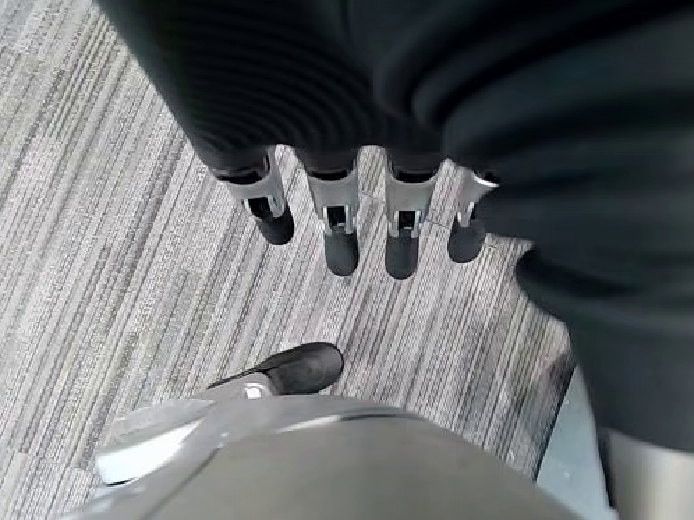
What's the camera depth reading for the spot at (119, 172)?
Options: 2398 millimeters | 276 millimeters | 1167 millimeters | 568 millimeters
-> 568 millimeters
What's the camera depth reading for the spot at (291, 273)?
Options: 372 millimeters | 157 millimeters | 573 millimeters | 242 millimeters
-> 573 millimeters
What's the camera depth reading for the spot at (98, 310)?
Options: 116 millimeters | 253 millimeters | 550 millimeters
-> 550 millimeters
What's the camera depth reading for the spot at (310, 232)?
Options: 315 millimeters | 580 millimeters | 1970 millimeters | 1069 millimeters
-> 580 millimeters
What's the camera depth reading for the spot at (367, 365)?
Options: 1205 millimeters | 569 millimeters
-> 569 millimeters
